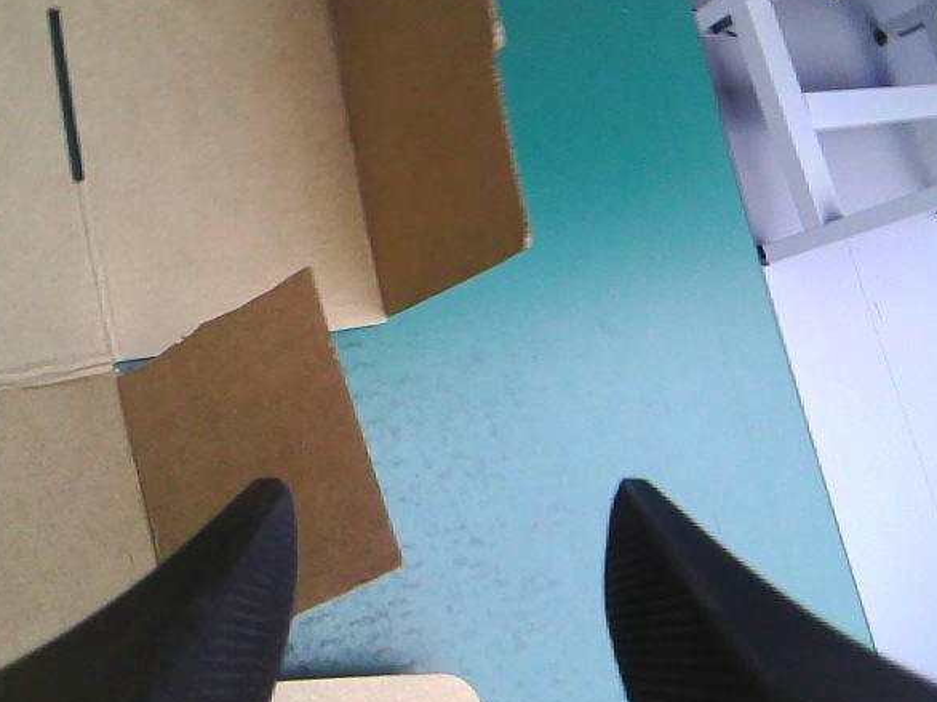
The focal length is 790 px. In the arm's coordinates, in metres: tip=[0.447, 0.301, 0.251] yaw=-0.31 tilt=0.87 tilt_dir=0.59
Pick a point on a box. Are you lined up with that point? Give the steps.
Box: at (159, 147)
Where the gripper would land, going straight down: (129, 538)
Offset right in the picture: about -0.007 m, ignoring height (the point only appears right of the landing spot because of the viewpoint)
Offset up in the picture: about 0.131 m
Picture right, in the arm's axes = (cos(yaw), sin(yaw)) = (cos(-0.31), sin(-0.31)) = (0.952, -0.305)
Picture up, in the arm's axes = (-sin(yaw), cos(yaw)) = (0.305, 0.952)
Move = offset right * picture right + offset up * picture up = -0.007 * (0.952, -0.305) + 0.131 * (0.305, 0.952) = (0.033, 0.127) m
Target = tip + move = (0.447, 0.301) + (0.033, 0.127) = (0.480, 0.428) m
Distance to move = sqrt(0.033^2 + 0.127^2) = 0.131 m
Lined up (within 0.02 m)? 0.131 >= 0.02, so no
